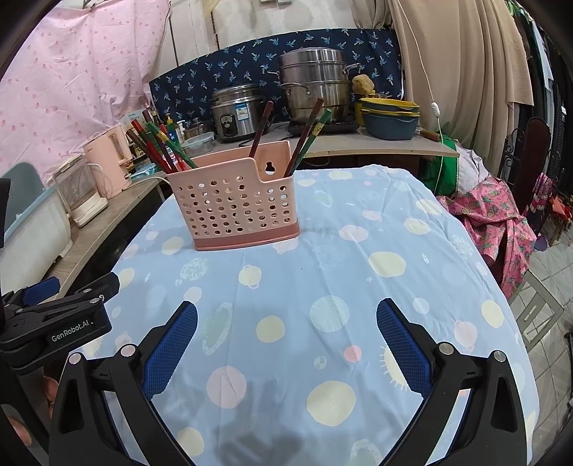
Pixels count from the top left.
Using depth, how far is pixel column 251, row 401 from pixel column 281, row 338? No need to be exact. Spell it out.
Eight centimetres
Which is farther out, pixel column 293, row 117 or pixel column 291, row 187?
Pixel column 293, row 117
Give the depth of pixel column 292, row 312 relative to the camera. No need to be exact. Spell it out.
Twenty-five centimetres
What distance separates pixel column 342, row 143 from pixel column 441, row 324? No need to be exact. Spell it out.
Sixty-five centimetres
